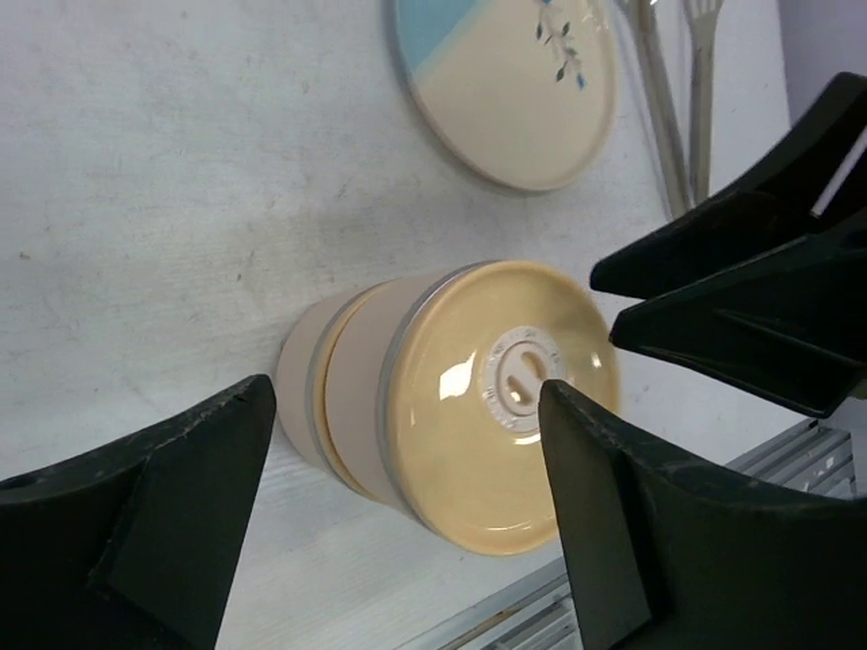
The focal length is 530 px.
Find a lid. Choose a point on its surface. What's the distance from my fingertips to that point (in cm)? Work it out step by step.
Where the fingertips would meet: at (404, 390), depth ≈ 14.9 cm
Lid: at (510, 325), depth ≈ 21.0 cm
Forward = object depth - fingertip depth = 21.0 - 14.9 = 6.1 cm
Right of the fingertips ≈ 3.9 cm
Down from the fingertips ≈ -1.9 cm
Distance = √(forward² + right² + down²) = √(6.1² + 3.9² + (-1.9)²) = 7.5 cm
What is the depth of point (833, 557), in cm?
4.5
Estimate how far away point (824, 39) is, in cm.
62.5
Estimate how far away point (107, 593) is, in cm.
7.3
